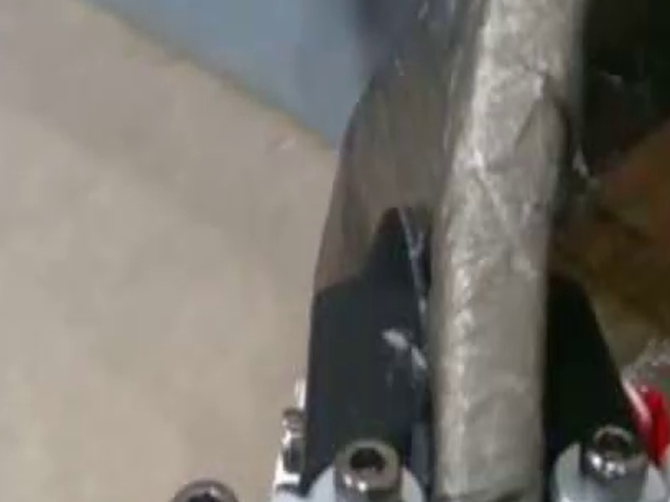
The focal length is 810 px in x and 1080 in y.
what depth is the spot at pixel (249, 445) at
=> 18.8 in, roughly.
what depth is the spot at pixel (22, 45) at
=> 27.3 in, roughly.
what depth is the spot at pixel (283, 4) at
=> 22.2 in, roughly.
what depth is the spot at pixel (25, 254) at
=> 22.3 in, roughly.
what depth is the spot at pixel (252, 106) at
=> 25.1 in, roughly.
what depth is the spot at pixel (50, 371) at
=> 20.2 in, roughly.
